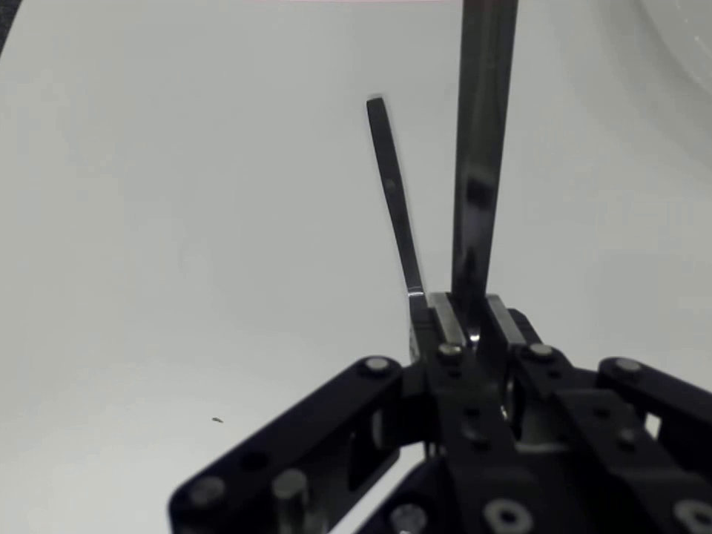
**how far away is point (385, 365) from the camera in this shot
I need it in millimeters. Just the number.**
120

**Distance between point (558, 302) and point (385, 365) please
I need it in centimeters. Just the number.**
19.8

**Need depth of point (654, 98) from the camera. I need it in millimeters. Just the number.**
256

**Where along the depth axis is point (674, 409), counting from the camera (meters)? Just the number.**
0.104

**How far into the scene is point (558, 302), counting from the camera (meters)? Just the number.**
0.286

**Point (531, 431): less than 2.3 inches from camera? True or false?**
False.

